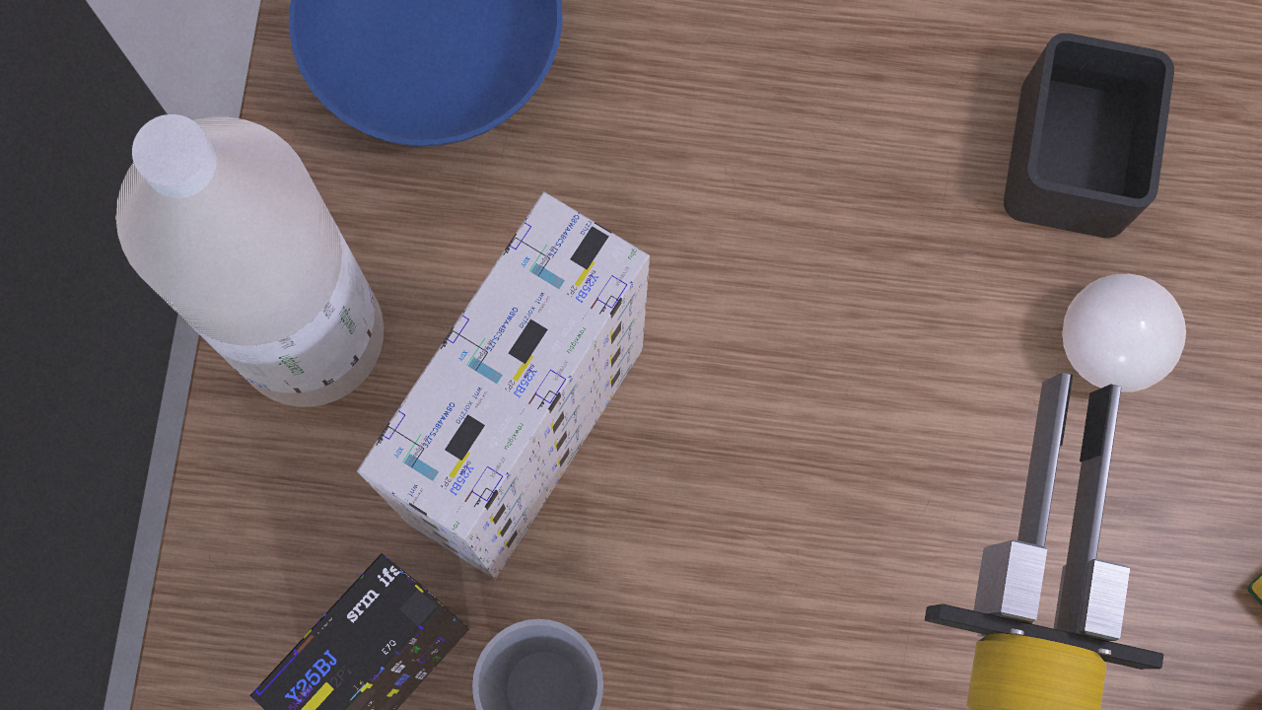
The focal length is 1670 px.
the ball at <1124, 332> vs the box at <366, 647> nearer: the box
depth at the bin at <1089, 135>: 100 cm
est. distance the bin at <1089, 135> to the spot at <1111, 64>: 5 cm
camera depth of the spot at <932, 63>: 101 cm
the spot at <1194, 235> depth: 99 cm
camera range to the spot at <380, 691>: 81 cm
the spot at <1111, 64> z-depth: 97 cm
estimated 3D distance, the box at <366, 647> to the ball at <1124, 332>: 44 cm
